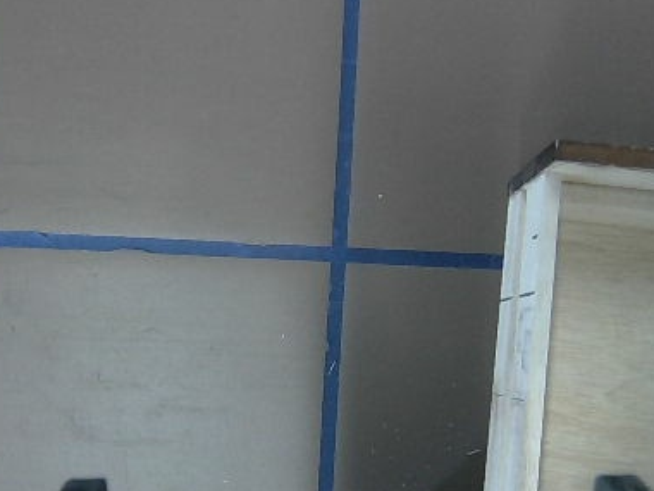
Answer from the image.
Input: What depth does the camera see the spot at (481, 472) at? (in millimetres)
Output: 520 millimetres
Input: Please report the distance between the lens and the spot at (21, 354). (in millimetres)
Output: 511 millimetres
Input: What distance separates the spot at (615, 490) from the spot at (425, 226)? (in millimetres)
Output: 388 millimetres
